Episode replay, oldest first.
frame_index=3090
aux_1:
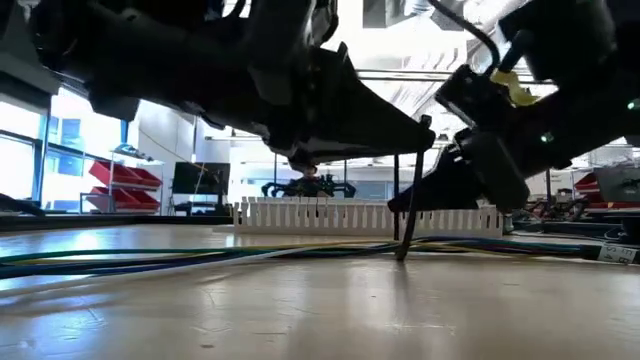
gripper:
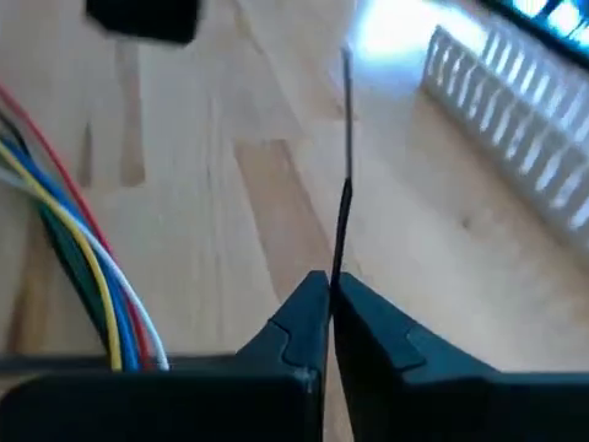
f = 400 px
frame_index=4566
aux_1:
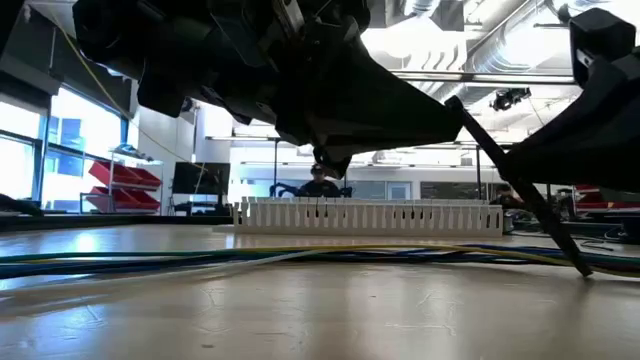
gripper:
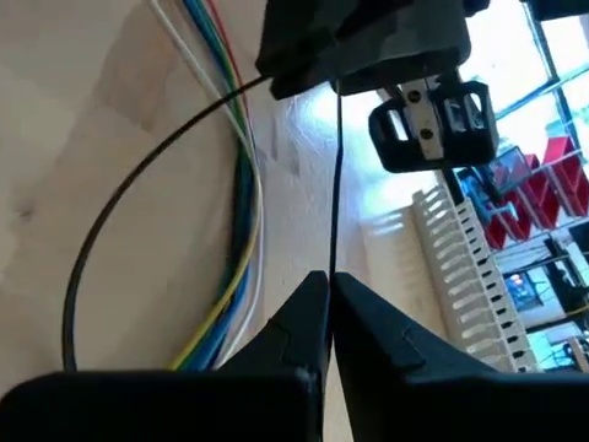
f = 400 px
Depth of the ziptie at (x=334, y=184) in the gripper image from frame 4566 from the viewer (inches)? 12.1 inches
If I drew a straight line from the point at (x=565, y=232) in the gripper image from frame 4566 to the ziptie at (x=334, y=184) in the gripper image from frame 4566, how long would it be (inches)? 136.9 inches
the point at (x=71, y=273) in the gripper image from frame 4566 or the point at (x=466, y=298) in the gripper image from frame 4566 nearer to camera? the point at (x=71, y=273) in the gripper image from frame 4566
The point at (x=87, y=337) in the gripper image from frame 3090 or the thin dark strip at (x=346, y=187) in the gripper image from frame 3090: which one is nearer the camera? the point at (x=87, y=337) in the gripper image from frame 3090
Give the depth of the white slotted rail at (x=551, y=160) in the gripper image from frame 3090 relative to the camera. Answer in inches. 8.4 inches
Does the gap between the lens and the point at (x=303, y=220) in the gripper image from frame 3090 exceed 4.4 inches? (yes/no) yes
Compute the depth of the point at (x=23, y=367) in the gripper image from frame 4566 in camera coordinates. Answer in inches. 3.9 inches
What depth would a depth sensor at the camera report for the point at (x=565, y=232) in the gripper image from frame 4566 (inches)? 121.5 inches
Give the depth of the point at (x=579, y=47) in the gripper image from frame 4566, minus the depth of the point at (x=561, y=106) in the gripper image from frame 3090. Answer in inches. 119.4 inches
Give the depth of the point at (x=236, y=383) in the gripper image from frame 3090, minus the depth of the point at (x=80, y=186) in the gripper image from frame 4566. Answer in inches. -3.9 inches
